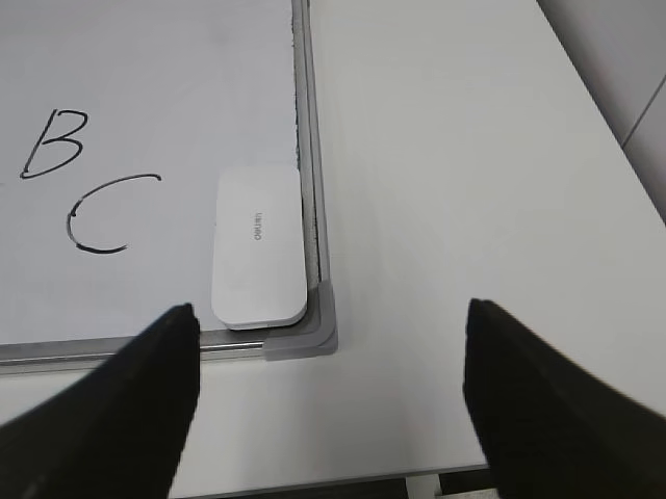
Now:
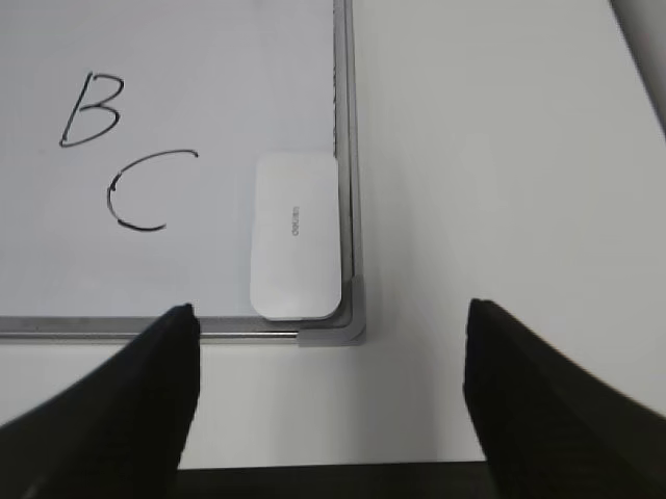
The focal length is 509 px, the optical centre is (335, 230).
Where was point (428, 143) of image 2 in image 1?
[391, 156]
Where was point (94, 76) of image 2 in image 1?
[58, 112]
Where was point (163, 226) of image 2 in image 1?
[124, 247]
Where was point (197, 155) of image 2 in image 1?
[159, 178]
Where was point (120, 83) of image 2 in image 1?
[84, 117]
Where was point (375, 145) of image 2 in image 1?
[339, 160]
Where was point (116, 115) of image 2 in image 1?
[79, 147]
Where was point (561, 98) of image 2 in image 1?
[517, 109]
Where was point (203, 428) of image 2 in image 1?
hidden
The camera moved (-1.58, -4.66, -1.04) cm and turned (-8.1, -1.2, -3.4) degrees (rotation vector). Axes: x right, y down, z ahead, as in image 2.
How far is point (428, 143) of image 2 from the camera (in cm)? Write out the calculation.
Match in image 1: (391, 156)
Lens distortion: small
With the camera's turn undone = (391, 156) rotated by (8.1, 1.2, 3.4) degrees = (410, 84)
Disparity in y = 84 - 143 = -59 px
Pixels from centre = 84 - 230 = -146 px
Depth = (focal length * move down - pixels from centre * move ahead) / disparity = (509 * (-4.66) - (-146) * (-1.04)) / (-59) = (-2371.94 - 151.84) / (-59) = -2523.78 / (-59) = 42.8 cm
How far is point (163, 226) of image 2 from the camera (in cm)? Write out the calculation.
Match in image 1: (124, 247)
Lens distortion: small
With the camera's turn undone = (124, 247) rotated by (8.1, 1.2, 3.4) degrees = (136, 163)
Disparity in y = 163 - 226 = -63 px
Pixels from centre = 163 - 230 = -67 px
Depth = (focal length * move down - pixels from centre * move ahead) / disparity = (509 * (-4.66) - (-67) * (-1.04)) / (-63) = (-2371.94 - 69.68) / (-63) = -2441.62 / (-63) = 38.8 cm
